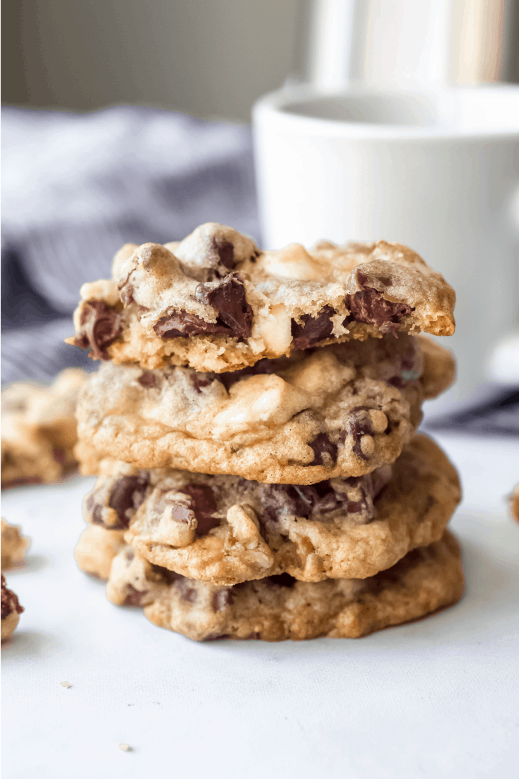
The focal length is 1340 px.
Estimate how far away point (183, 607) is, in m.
0.271
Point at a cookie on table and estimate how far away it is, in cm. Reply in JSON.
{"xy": [253, 300], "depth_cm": 25.4}
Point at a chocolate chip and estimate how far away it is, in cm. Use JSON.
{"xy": [187, 326], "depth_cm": 25.1}
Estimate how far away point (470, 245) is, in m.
0.370
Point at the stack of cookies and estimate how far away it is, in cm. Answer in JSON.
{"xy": [268, 439], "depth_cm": 25.4}
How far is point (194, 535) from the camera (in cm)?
26.0
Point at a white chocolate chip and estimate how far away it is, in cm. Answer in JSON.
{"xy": [258, 405], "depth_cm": 25.5}
